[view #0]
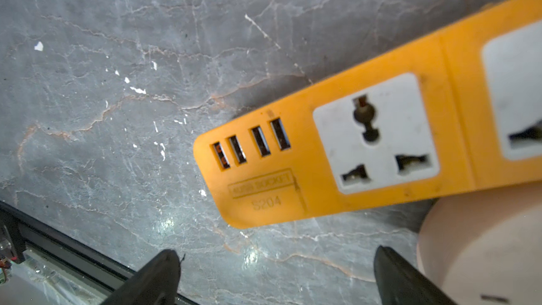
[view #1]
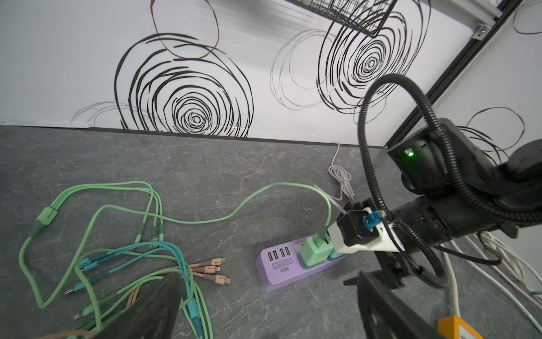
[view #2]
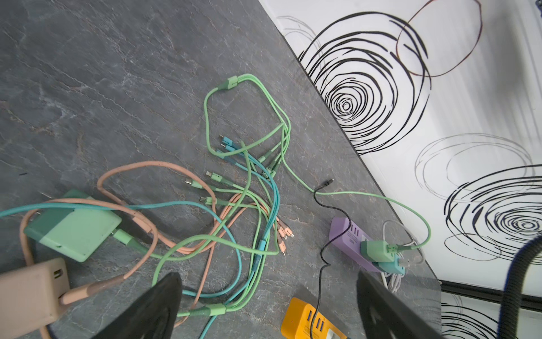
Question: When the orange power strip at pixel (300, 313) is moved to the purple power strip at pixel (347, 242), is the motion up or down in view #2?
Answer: Up.

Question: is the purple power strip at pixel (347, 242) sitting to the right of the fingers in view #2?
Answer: Yes.

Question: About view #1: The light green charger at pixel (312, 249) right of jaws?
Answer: Yes.

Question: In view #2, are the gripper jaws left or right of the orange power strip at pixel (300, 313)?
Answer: Left.

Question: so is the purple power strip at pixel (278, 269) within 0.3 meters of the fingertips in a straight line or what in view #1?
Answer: Yes.

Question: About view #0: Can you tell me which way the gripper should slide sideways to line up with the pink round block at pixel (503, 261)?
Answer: Right.

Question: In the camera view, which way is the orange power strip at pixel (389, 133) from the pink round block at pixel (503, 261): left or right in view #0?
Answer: Left.

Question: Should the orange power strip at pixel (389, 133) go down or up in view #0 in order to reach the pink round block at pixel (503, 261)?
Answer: Down.

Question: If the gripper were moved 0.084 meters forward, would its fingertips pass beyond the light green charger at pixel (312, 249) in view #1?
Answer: No.

